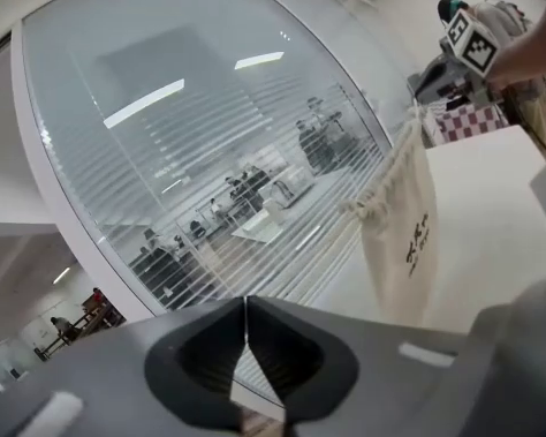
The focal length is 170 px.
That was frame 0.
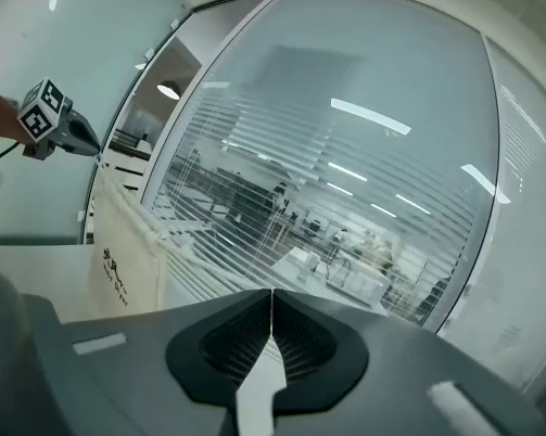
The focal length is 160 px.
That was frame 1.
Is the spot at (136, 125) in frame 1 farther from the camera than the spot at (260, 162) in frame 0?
Yes
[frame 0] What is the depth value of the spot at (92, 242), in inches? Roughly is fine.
9
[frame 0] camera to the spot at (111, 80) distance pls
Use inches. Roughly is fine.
10
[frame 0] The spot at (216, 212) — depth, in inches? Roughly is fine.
15
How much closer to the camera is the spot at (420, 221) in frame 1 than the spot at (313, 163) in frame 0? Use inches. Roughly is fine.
8
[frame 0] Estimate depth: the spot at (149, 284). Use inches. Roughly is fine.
12
